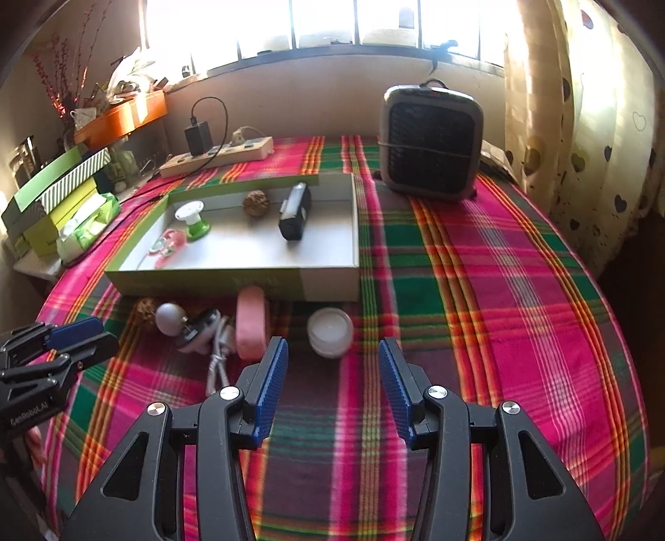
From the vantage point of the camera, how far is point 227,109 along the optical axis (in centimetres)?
49.1

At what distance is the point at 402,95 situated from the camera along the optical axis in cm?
20.9

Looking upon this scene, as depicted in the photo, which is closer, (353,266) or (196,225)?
(353,266)

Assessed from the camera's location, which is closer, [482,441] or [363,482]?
[482,441]

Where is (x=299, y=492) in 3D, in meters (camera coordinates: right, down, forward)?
(-0.016, 0.110, 0.098)

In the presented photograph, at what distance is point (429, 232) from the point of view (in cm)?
23.7

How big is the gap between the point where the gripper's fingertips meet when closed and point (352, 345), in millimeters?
34

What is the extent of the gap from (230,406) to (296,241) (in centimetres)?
18.2

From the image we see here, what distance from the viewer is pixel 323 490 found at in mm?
98

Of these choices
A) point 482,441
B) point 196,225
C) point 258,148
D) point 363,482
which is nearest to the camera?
point 482,441

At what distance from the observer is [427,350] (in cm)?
15.3

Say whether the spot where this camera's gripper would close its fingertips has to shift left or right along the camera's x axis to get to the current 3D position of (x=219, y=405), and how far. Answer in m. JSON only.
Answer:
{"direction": "left", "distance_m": 0.036}

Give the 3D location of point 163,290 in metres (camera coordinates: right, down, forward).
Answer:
(-0.144, 0.010, 0.187)

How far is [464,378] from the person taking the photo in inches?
5.36

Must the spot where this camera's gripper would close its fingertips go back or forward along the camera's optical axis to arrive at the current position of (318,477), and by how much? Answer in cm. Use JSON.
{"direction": "back", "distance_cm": 2.6}

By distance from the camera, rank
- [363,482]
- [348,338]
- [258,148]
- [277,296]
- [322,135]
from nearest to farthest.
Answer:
1. [363,482]
2. [348,338]
3. [277,296]
4. [258,148]
5. [322,135]

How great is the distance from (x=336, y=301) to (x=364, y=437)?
9.6cm

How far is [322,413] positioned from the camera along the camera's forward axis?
13.1cm

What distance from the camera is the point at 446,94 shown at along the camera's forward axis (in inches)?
7.60

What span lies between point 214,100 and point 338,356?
2.146 ft

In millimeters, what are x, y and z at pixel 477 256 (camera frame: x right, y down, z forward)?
(137, -21, 210)

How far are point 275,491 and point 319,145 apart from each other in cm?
51.5

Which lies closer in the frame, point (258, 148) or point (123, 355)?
point (123, 355)

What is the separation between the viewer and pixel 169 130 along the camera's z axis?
1.679ft

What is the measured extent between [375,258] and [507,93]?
46.0cm

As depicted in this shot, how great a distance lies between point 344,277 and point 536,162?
387 mm

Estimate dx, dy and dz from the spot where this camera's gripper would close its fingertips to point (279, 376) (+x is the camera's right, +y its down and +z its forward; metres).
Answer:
(-0.022, 0.004, -0.030)
